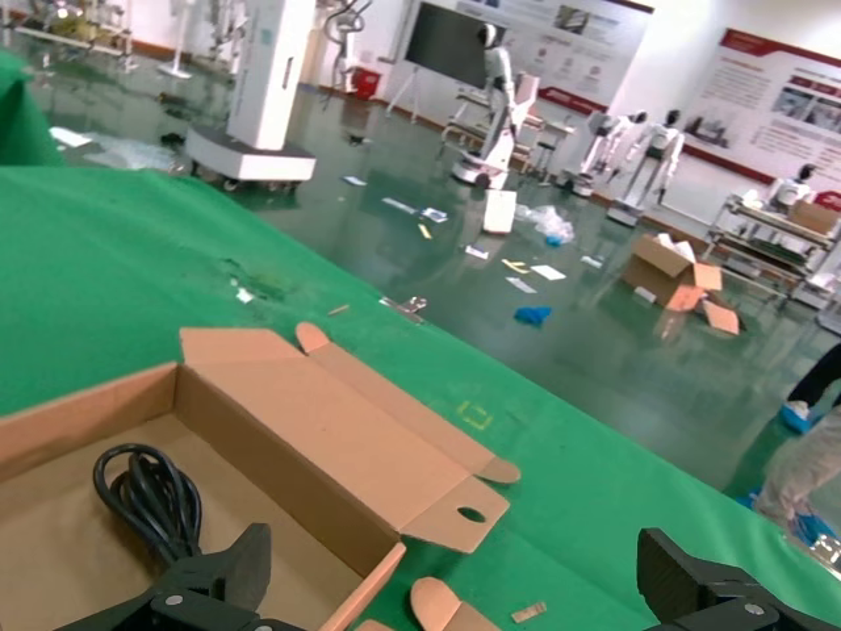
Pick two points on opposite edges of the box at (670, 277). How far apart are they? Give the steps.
Actual span ≈ 60.1 cm
Opposite edges: (631, 259), (704, 293)
Span in the image = √((704 − 631)² + (293 − 259)²) = 81 px
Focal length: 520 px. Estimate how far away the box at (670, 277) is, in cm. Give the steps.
Distance = focal length × actual span / span in the image = 520 × 60.1 / 81 = 385.8 cm
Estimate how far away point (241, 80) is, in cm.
297.3
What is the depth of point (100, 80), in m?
4.33
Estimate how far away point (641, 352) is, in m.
3.10
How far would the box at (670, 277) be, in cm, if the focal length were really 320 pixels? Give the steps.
Distance = focal length × actual span / span in the image = 320 × 60.1 / 81 = 237.4 cm
